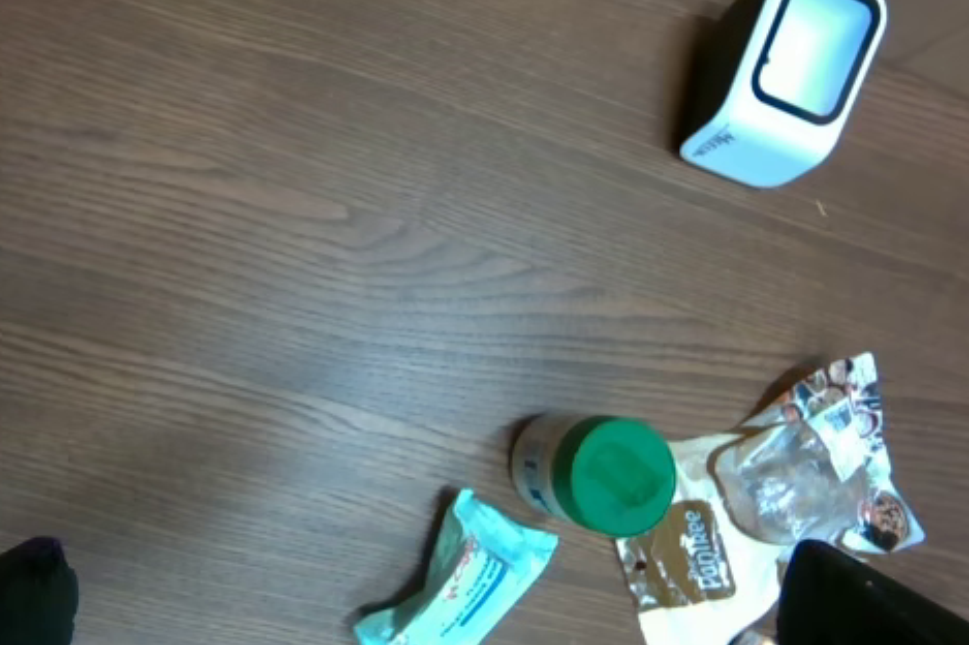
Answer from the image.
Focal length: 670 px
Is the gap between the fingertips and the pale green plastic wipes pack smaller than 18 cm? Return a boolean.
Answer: False
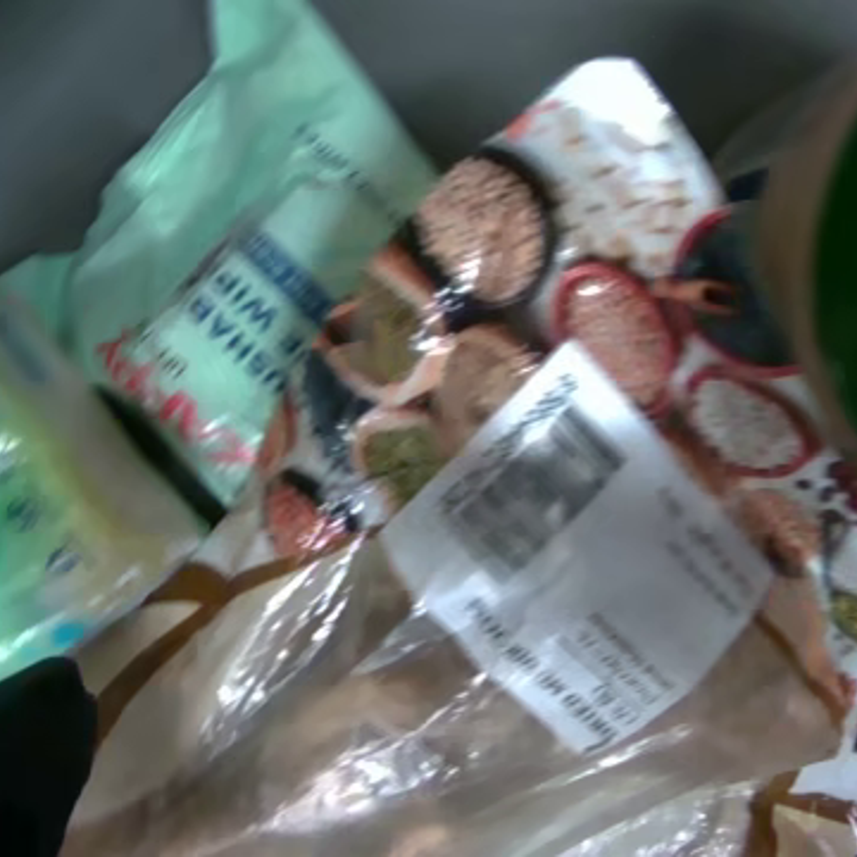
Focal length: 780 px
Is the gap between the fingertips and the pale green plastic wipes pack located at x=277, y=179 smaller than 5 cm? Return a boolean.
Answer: False
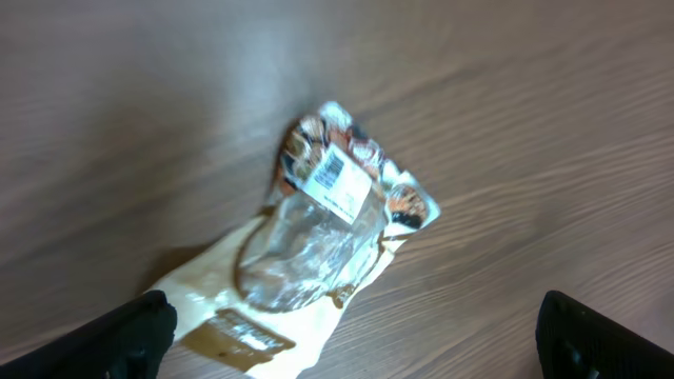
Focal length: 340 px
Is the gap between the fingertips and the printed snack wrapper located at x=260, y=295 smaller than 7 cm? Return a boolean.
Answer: False
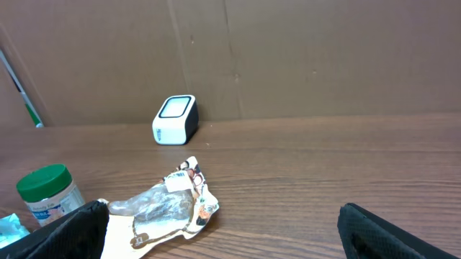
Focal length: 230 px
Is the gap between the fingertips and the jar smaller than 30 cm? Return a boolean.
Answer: False
